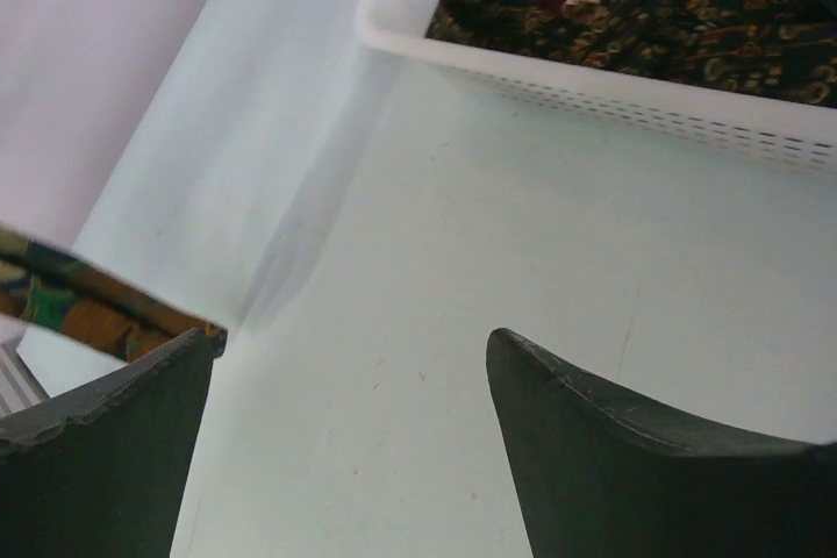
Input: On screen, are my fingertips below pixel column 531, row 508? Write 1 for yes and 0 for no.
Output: 0
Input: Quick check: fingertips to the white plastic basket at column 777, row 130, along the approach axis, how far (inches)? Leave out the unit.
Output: 3.6
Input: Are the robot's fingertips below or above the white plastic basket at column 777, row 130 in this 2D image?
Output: below
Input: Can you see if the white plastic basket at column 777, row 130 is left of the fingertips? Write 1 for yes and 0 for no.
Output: 0
